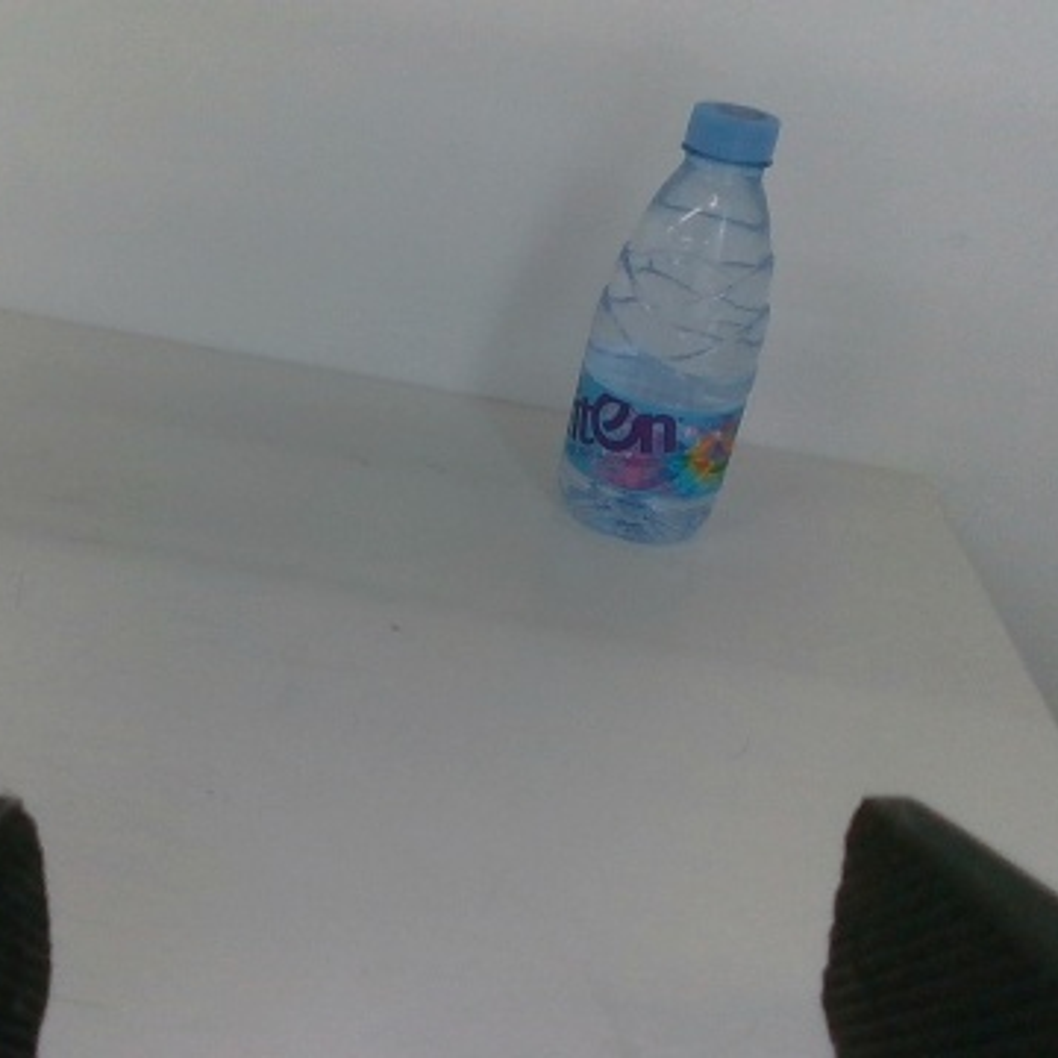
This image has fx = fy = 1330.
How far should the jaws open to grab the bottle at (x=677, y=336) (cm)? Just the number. 6.2
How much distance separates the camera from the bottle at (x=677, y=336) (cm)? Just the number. 49.9
